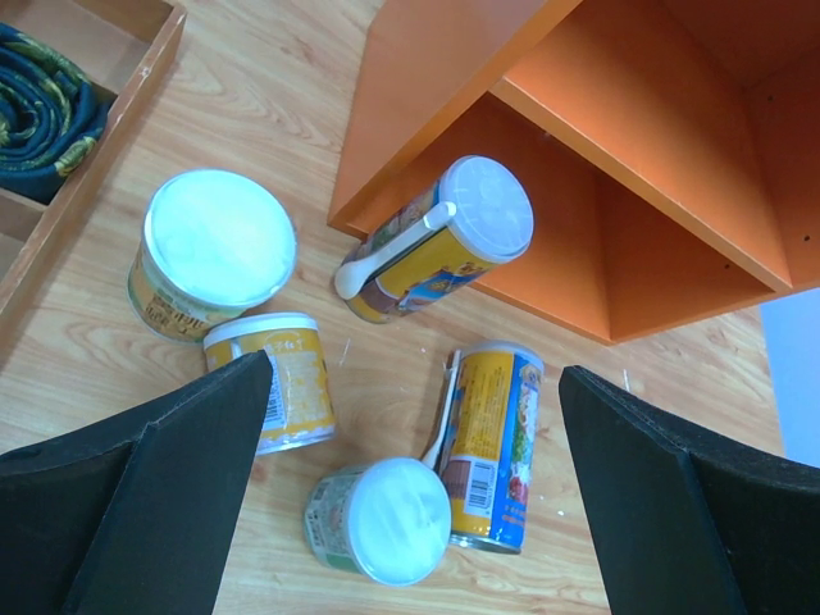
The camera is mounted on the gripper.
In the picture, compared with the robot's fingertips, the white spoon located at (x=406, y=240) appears higher.
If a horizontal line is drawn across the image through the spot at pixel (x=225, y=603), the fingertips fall above it.
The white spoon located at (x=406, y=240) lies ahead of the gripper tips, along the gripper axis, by 5.7 inches.
